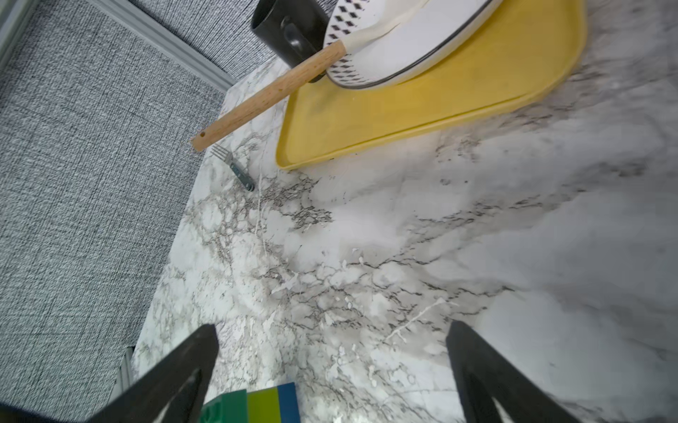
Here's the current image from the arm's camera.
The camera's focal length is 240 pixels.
How far does the camera sit from point 190,90? Give it in centimetres. Round it.
=> 70
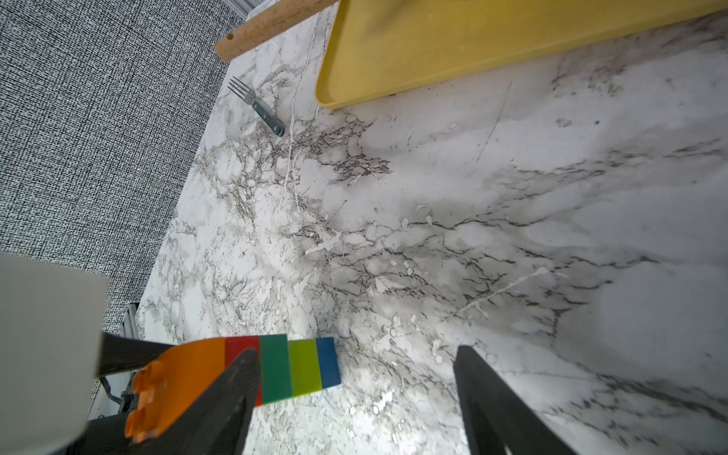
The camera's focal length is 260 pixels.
How far does the camera sit from point 521,251? Give it in centimetres. Round it.
=> 14
